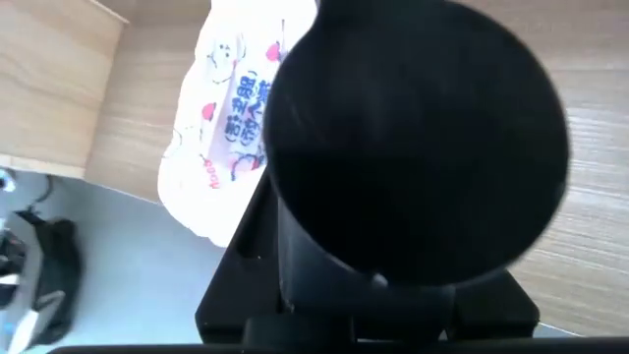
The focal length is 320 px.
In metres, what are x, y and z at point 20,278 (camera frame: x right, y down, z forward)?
(-1.262, 0.438, 1.354)

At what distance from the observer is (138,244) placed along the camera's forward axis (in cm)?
150.2

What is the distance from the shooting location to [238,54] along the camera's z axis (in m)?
0.48

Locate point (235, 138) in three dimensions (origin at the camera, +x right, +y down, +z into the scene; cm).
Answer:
(-12.2, -5.8, 48.8)

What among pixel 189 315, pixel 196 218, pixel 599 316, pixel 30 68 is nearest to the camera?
pixel 599 316

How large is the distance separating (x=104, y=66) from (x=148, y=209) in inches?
40.58

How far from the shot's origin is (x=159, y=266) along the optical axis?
142.9 cm

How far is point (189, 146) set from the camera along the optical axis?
1.551 feet

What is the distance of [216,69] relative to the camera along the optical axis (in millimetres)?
493

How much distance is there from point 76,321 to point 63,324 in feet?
0.19

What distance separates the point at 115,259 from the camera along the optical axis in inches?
60.43

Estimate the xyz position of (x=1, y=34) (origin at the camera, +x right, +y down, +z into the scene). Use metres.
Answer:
(-0.492, -0.221, 0.498)

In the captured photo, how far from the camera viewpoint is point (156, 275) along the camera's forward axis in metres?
1.43

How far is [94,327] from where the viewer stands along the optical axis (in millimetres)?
1518

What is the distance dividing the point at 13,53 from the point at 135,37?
0.19 meters

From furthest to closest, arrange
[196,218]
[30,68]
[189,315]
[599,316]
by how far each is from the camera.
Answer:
[189,315], [30,68], [196,218], [599,316]

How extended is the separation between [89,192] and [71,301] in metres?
0.55

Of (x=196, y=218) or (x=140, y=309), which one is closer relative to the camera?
(x=196, y=218)

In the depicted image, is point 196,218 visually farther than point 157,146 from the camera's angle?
No

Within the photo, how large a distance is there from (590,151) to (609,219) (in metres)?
0.07

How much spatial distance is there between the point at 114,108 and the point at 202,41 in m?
0.29

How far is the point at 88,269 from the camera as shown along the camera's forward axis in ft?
5.21

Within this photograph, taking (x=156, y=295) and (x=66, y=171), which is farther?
(x=156, y=295)
